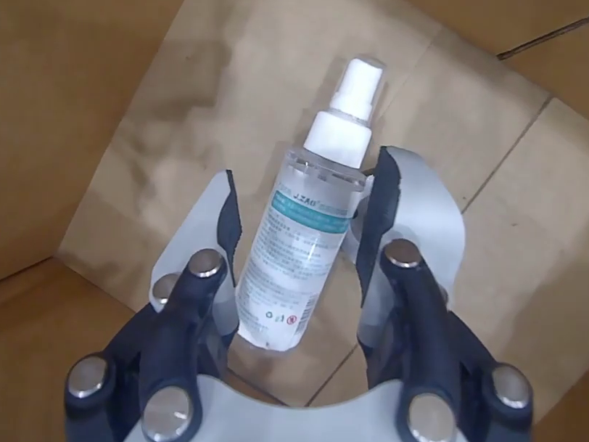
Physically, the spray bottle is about 13.2 centimetres in length.
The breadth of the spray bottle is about 3.5 centimetres.
